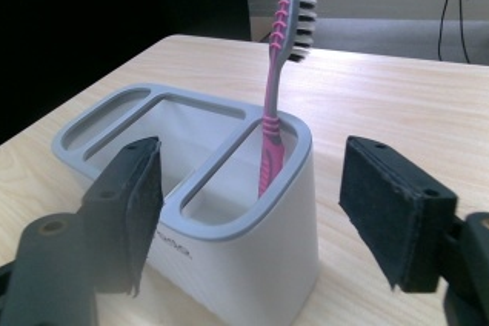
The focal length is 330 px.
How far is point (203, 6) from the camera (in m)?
1.237
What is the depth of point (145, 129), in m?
0.219
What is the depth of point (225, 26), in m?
1.356
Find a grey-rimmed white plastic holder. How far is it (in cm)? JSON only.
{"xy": [259, 252], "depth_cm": 13.7}
